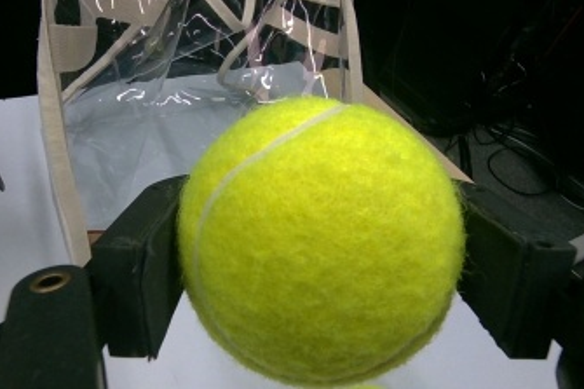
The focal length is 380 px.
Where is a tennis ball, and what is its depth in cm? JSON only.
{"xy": [321, 231], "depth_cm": 6.6}
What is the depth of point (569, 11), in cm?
153.8
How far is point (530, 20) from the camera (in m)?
1.54
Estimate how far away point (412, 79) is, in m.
1.61
